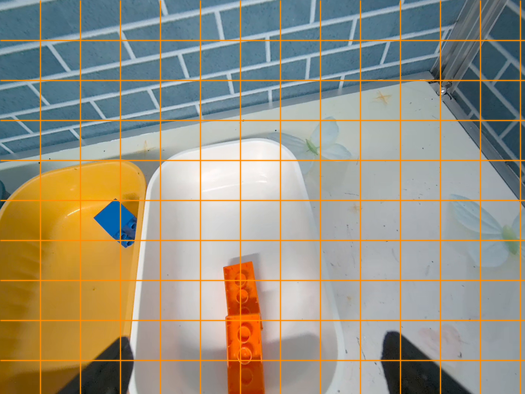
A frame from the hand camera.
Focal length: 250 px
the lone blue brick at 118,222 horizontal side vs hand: left
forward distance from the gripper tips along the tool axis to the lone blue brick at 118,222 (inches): 7.6
